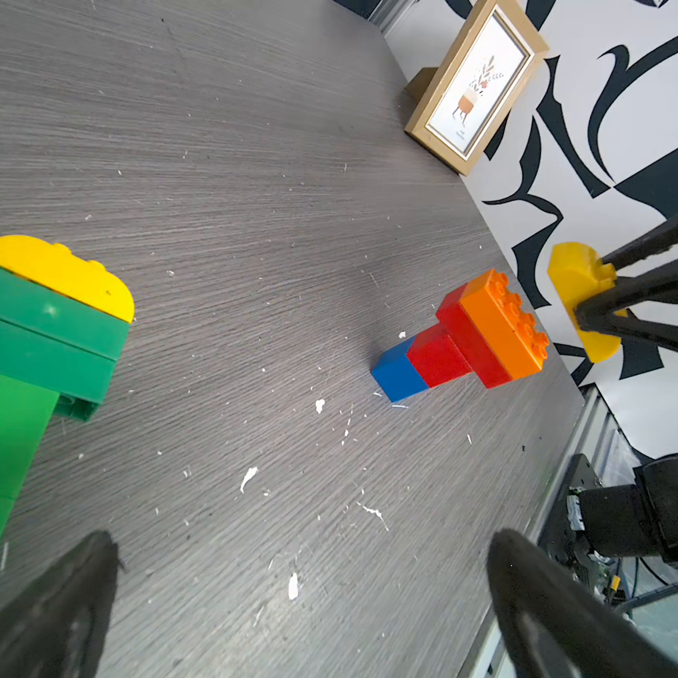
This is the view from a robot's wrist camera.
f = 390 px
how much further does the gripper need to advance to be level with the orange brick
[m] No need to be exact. About 0.16m.
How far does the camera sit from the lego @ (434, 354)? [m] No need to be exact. About 0.28m.
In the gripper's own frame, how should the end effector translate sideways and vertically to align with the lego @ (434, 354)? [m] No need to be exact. Right 0.10m, then down 0.05m.
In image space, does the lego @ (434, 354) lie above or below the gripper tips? Above.
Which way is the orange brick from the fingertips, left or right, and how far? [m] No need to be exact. Right 0.14m.
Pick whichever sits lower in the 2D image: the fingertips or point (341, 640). Point (341, 640).
